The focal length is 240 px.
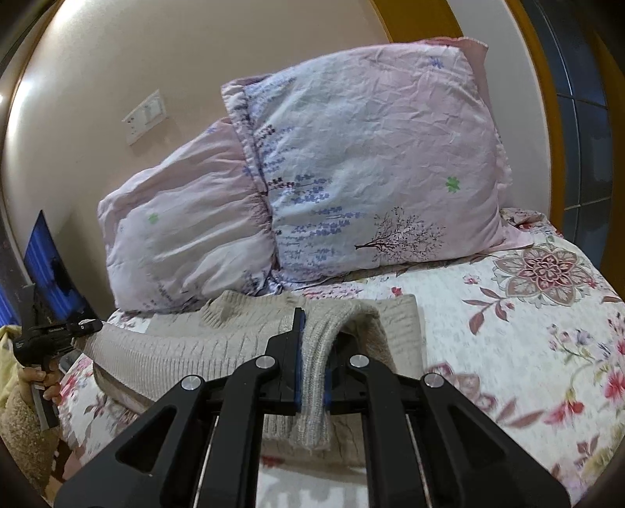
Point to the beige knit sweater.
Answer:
[188,352]

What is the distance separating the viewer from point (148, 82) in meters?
0.391

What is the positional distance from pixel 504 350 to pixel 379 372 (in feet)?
0.738

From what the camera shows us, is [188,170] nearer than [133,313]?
Yes

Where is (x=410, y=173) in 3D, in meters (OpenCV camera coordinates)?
(0.139, -0.114, 0.304)

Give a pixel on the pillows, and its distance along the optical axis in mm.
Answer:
(371, 176), 322 mm

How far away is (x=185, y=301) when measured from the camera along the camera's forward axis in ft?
1.504

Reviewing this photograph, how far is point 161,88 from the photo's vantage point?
0.401m

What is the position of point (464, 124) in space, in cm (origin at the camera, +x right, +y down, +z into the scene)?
(22.5, -19.1, 26.5)

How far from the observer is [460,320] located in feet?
0.813

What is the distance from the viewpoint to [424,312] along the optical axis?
0.282 meters

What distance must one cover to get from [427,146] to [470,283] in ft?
0.672

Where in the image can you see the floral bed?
(527, 332)

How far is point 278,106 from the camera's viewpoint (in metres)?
0.348

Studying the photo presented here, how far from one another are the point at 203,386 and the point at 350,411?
0.162ft

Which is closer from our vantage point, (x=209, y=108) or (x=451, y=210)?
(x=451, y=210)

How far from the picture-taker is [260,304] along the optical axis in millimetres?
403

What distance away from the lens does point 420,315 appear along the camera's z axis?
0.924ft

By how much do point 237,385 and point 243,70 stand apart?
0.533 metres

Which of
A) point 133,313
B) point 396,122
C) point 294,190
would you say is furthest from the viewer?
point 133,313
